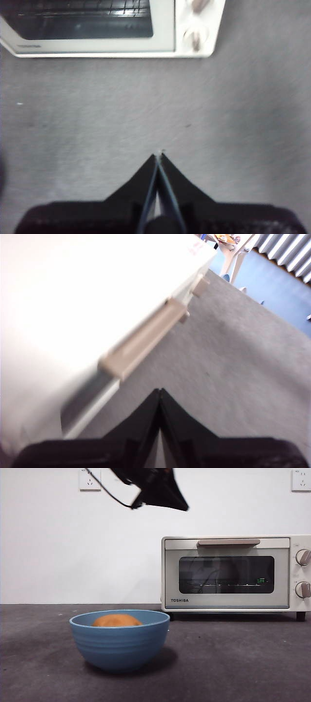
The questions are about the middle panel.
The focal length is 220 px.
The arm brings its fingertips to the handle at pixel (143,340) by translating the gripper two centimetres to the left, zero centimetres up and eleven centimetres forward.
